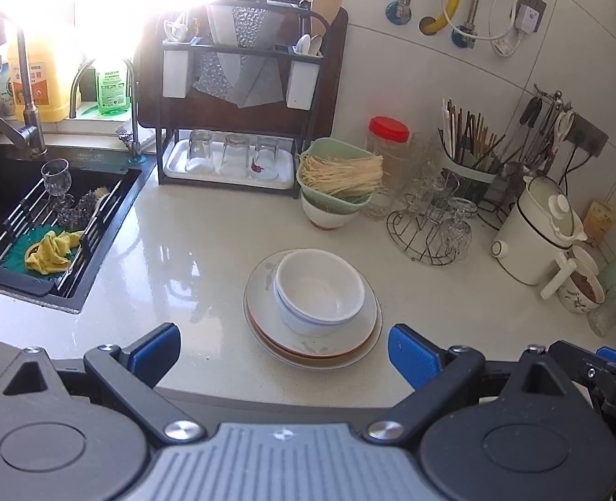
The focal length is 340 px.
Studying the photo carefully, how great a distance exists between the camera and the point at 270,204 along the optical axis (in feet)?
2.24

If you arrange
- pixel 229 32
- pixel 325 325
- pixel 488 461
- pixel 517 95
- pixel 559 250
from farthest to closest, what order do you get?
pixel 517 95
pixel 559 250
pixel 229 32
pixel 325 325
pixel 488 461

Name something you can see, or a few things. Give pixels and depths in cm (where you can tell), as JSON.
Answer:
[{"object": "wire glass holder", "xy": [432, 229]}, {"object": "red-lidded jar", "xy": [387, 140], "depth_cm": 69.7}, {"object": "dish rack", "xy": [235, 109], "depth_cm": 63.7}, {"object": "white bowl", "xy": [327, 218], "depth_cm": 60.7}]

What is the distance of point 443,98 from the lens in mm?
717

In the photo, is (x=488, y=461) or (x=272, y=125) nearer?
(x=488, y=461)

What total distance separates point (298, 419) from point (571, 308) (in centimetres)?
70.3

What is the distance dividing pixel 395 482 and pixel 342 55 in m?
0.73

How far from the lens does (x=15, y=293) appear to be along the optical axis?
39.4 cm

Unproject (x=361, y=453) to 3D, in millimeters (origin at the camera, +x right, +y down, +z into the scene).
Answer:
(10, 36, 54)

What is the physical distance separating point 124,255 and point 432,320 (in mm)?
530

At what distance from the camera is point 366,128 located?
2.534 feet

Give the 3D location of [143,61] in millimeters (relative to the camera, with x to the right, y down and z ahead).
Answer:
(-316, -371, 543)

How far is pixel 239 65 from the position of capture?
52.2cm

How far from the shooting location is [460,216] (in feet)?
2.01

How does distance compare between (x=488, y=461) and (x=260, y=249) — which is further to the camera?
(x=260, y=249)

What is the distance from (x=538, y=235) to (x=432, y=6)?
52.9 centimetres

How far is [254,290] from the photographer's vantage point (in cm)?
47.9

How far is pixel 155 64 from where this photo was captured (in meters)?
0.48
